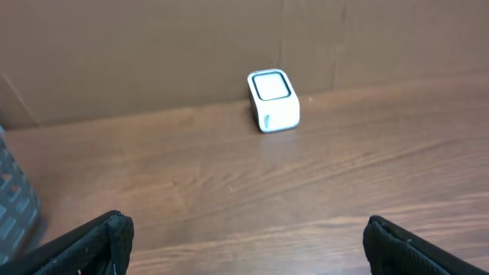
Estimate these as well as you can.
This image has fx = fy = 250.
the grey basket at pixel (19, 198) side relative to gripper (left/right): Left.
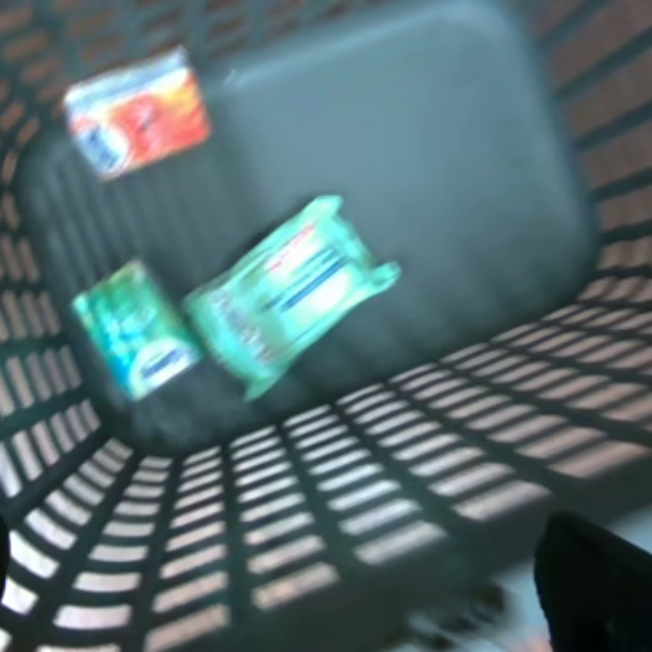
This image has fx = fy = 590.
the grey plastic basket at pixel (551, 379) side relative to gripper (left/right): Right.
